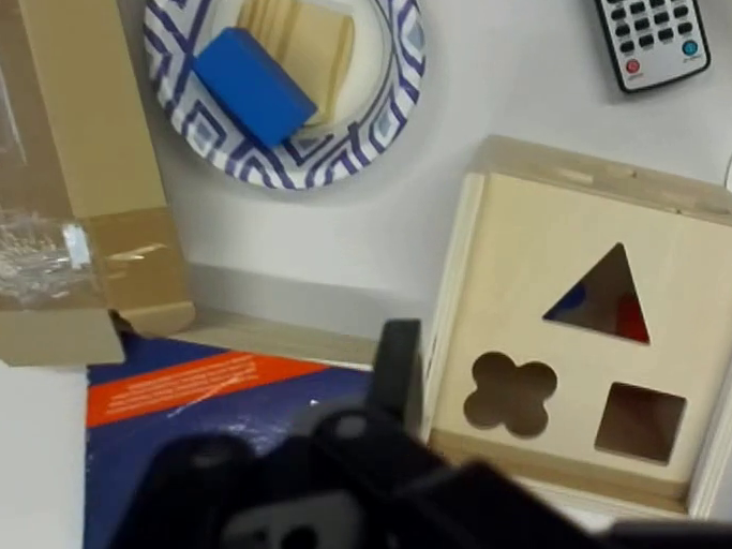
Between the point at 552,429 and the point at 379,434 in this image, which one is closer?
the point at 379,434

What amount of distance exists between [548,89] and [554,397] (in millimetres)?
187

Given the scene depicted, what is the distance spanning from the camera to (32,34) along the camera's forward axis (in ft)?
1.344

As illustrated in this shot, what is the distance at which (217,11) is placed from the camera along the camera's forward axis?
45.8 cm

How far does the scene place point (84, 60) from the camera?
41.0cm

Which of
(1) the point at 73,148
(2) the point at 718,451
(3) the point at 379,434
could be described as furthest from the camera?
(1) the point at 73,148

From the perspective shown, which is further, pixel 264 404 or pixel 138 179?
pixel 264 404

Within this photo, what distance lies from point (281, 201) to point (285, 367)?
0.101m

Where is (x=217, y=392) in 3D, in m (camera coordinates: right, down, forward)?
(-0.083, 0.068, 0.471)

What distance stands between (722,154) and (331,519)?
392 mm

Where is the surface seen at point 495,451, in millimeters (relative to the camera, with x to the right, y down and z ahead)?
(59, 81, 356)

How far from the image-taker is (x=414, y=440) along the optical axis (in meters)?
0.113

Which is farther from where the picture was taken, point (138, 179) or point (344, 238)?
point (344, 238)

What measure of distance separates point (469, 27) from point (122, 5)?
200 millimetres

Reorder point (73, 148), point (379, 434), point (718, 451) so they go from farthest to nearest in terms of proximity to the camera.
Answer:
point (73, 148)
point (718, 451)
point (379, 434)

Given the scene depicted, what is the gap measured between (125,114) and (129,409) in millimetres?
173

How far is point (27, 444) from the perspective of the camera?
0.575 metres

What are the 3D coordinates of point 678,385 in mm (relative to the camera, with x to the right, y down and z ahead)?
(141, 50, 339)

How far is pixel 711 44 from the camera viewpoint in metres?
0.414

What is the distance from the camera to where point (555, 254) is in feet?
1.052

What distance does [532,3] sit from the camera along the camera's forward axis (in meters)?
0.427

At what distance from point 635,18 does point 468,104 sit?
103 mm

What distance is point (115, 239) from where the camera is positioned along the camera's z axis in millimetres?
437
